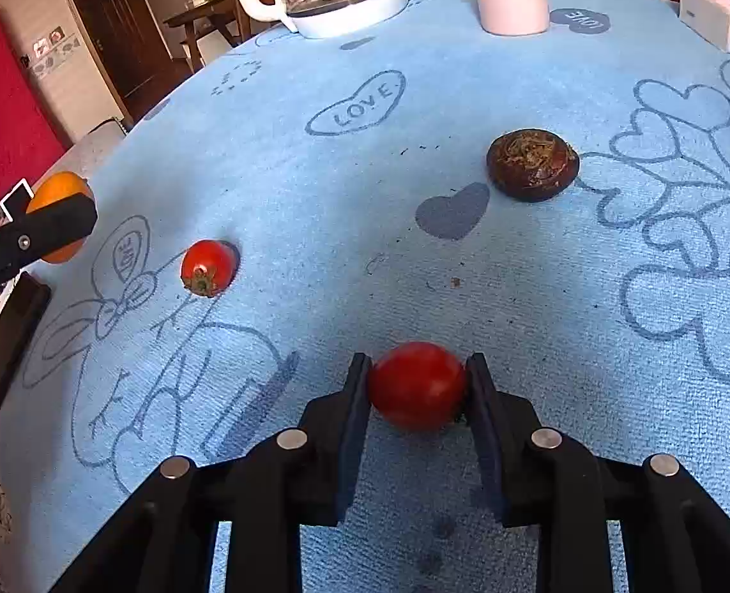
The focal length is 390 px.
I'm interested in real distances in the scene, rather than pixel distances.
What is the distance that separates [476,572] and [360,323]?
0.320 ft

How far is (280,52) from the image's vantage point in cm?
35.5

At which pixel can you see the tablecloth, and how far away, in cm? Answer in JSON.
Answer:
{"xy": [547, 297], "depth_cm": 13.2}

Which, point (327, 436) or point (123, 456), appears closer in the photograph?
point (327, 436)

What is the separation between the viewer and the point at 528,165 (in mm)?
147

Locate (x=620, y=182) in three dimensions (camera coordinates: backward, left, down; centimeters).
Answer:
(-14.8, -11.7, -5.2)

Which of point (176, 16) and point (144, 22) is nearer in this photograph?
point (176, 16)

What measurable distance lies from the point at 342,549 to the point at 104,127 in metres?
2.602

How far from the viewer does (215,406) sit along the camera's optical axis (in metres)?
0.146

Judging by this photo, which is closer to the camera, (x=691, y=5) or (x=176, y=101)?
(x=691, y=5)

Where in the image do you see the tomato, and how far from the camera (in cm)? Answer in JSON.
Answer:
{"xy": [416, 386], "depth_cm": 10.6}

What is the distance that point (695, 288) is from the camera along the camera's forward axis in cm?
11.0

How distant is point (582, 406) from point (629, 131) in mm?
155

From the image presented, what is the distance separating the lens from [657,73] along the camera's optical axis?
0.182 m

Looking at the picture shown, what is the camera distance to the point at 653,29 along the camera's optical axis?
0.718ft

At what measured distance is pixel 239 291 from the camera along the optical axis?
17.9 centimetres

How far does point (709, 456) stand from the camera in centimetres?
8.0

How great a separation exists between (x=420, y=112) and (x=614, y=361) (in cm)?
18.2

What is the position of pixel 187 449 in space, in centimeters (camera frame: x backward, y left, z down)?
(-13.7, 7.2, 6.1)
